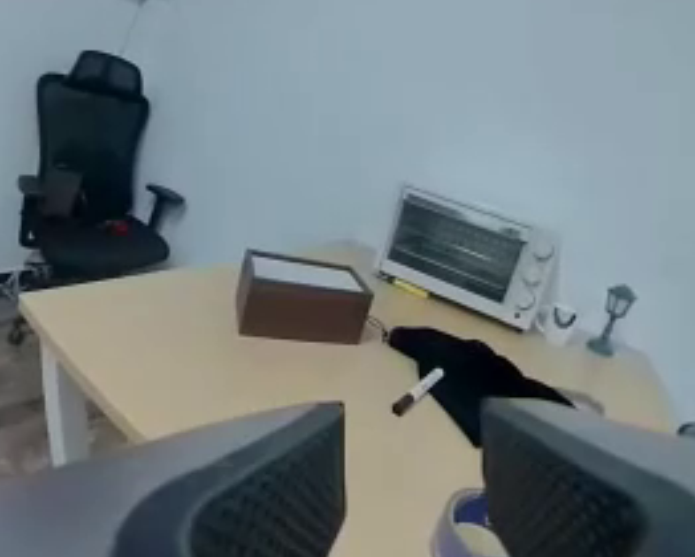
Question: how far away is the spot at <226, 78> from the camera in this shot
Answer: Depth: 60.2 in.

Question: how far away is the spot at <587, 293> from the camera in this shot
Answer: Depth: 41.1 in.

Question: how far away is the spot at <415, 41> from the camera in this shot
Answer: Depth: 44.9 in.

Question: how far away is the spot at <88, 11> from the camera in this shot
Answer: Depth: 56.4 in.

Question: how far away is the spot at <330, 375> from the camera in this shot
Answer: Depth: 23.4 in.

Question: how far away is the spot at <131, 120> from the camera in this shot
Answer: Depth: 66.7 in.

